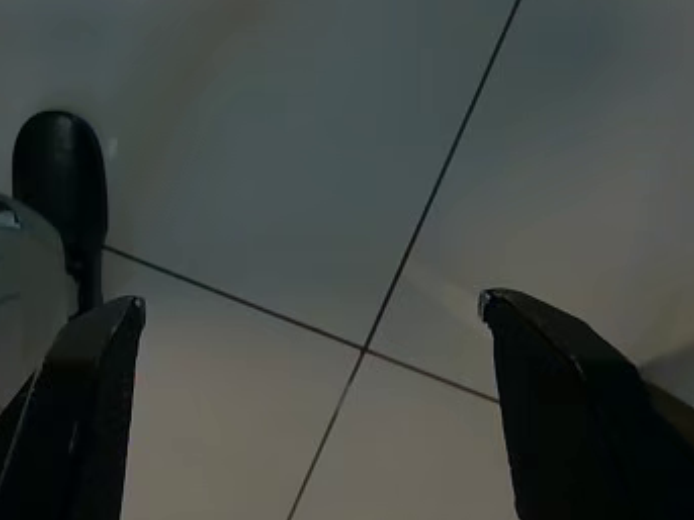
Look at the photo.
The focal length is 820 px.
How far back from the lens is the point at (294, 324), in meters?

0.668 m.

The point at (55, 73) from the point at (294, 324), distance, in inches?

10.6 in.

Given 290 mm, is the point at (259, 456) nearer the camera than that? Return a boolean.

False

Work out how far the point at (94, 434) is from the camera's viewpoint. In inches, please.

3.2 in.

